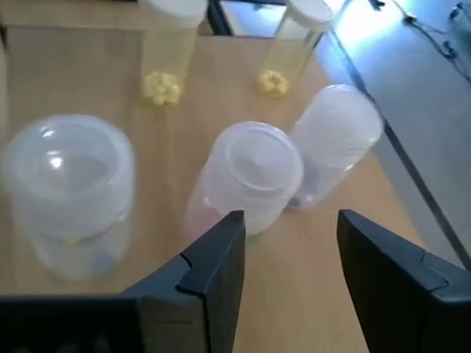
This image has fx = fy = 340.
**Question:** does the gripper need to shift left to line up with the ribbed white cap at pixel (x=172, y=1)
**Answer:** yes

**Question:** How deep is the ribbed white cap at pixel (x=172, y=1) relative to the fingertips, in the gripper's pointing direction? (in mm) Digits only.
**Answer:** 60

